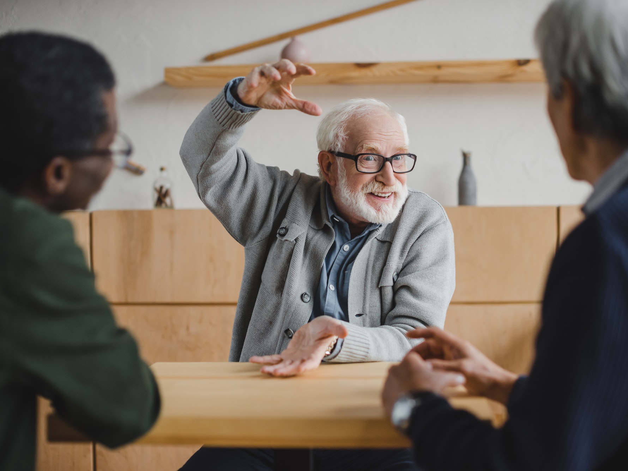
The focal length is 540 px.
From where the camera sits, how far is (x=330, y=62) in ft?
9.92

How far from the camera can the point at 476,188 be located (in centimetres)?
293

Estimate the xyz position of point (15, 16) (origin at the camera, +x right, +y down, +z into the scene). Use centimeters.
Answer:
(-178, -130, 326)

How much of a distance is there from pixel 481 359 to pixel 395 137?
0.95 m

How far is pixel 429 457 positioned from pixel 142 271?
2293 millimetres

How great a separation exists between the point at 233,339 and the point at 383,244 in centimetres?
55

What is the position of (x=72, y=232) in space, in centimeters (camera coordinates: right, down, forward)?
(-29, 0, 66)

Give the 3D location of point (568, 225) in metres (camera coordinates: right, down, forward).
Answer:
(1.24, -0.05, 2.63)

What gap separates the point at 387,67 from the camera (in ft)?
9.43

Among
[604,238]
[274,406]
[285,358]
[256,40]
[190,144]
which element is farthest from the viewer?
[256,40]

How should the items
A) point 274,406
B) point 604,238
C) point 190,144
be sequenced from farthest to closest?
point 190,144, point 274,406, point 604,238

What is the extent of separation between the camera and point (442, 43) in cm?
306

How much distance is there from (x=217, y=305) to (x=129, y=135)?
120 centimetres

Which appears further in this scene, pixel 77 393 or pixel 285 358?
pixel 285 358

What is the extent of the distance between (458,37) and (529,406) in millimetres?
2835

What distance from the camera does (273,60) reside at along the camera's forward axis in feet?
10.3

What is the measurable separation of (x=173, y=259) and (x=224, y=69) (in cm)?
106

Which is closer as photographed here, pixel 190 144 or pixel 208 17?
pixel 190 144

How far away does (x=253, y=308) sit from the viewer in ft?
5.57

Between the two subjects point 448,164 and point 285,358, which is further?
point 448,164

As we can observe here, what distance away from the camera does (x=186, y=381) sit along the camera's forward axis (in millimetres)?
1020

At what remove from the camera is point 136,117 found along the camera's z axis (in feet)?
10.5

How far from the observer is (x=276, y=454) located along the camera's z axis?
3.56ft
